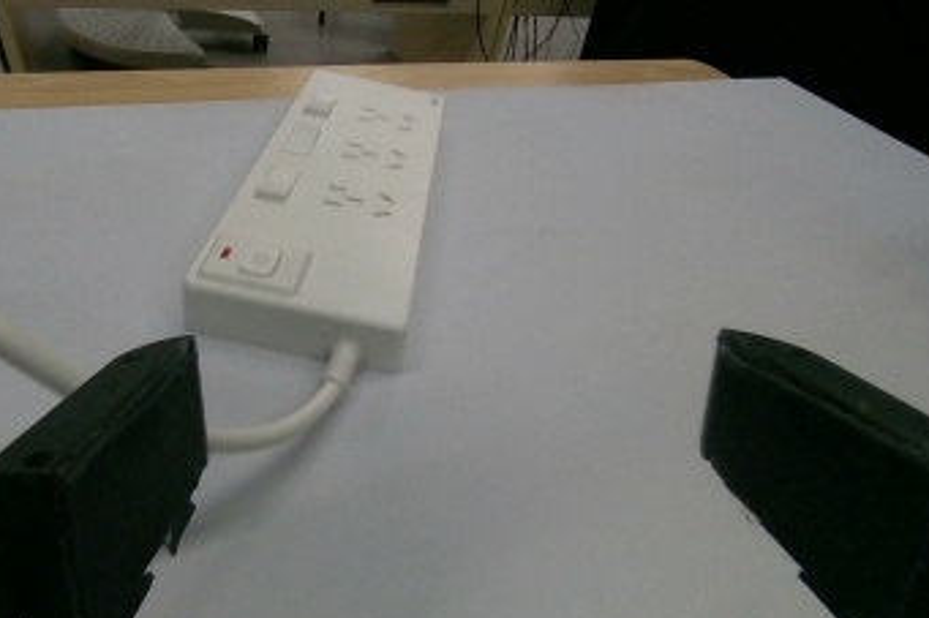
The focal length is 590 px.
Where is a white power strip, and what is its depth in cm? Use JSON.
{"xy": [325, 210], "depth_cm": 26.3}
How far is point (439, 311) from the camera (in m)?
0.268
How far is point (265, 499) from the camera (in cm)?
19.1
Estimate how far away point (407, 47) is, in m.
2.060
